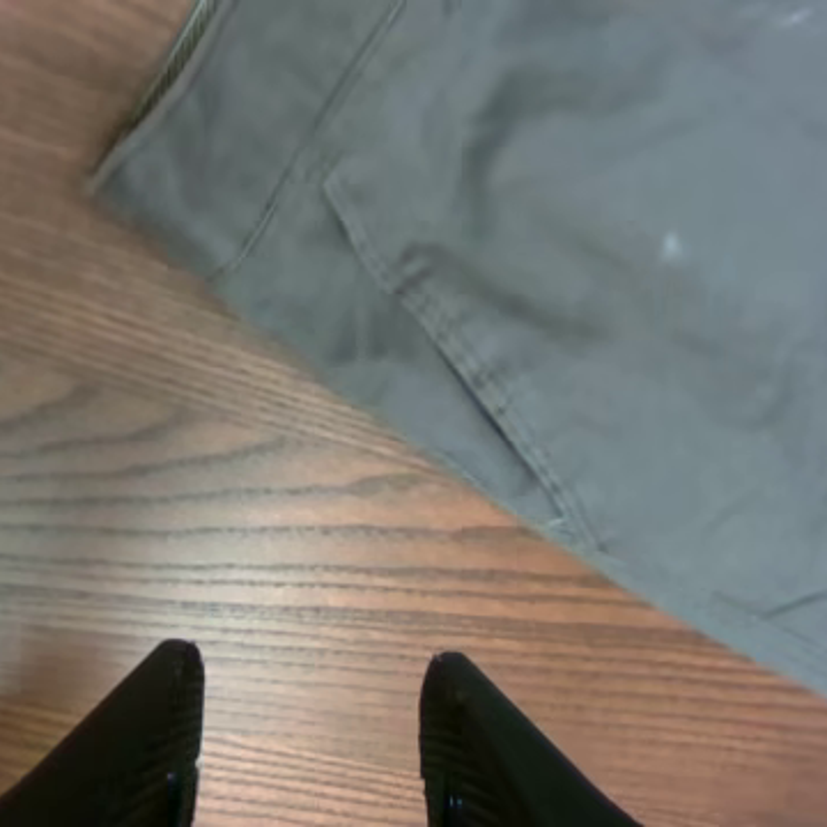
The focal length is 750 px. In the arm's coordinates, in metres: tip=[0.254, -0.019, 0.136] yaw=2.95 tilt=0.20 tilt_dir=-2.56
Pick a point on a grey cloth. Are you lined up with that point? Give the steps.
Grey cloth: at (632, 233)
Going straight down, the gripper lands at: (249, 376)
Offset right in the picture ≈ 0.121 m
Offset up in the picture ≈ 0.045 m
Picture right, in the arm's axes = (cos(yaw), sin(yaw)) = (cos(2.95), sin(2.95)) = (-0.982, 0.190)
Picture up, in the arm's axes = (-sin(yaw), cos(yaw)) = (-0.190, -0.982)
Move = offset right × picture right + offset up × picture up = 0.121 × (-0.982, 0.190) + 0.045 × (-0.190, -0.982) = (-0.127, -0.021) m
Target = tip + move = (0.254, -0.019) + (-0.127, -0.021) = (0.127, -0.040) m
Distance to move = √((-0.127)² + (-0.021)²) = 0.129 m
Lined up (within 0.02 m)? 0.129 ≥ 0.02, so no
